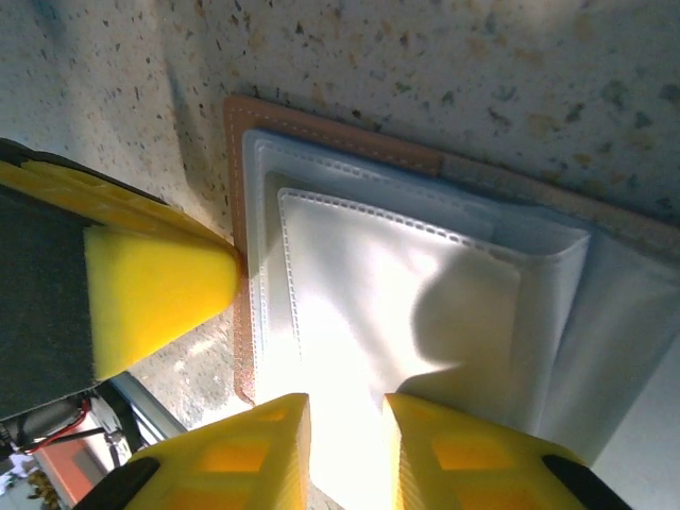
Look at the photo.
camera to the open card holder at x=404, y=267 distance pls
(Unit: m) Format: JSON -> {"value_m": 0.077}
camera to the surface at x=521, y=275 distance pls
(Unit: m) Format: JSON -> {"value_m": 0.062}
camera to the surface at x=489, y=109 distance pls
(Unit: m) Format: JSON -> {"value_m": 0.064}
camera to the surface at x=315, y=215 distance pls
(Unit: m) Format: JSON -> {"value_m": 0.087}
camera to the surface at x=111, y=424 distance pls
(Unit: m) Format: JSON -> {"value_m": 0.356}
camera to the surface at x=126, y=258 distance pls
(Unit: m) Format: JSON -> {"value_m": 0.088}
